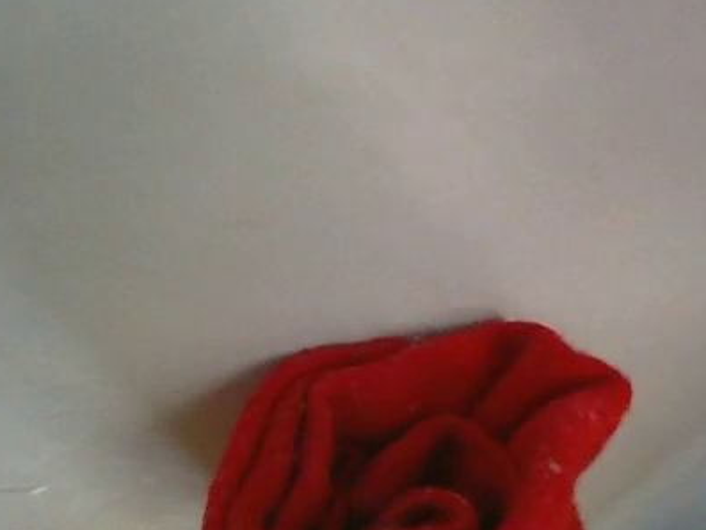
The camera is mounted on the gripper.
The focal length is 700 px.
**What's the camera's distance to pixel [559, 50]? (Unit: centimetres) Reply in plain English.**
From where the picture was taken, pixel [559, 50] is about 6.9 centimetres away.

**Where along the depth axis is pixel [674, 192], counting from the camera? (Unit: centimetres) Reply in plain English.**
Looking through the camera, pixel [674, 192] is about 8.4 centimetres away.

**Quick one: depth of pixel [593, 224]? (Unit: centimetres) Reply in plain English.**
Pixel [593, 224] appears at a camera distance of 8.2 centimetres.

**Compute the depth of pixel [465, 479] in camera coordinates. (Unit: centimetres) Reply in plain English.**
As far as I can tell, pixel [465, 479] is 7.3 centimetres from the camera.

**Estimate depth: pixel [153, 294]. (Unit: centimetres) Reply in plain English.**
Pixel [153, 294] has a depth from the camera of 6.7 centimetres.

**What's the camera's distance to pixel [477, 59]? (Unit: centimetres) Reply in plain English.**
The distance from the camera to pixel [477, 59] is 6.6 centimetres.

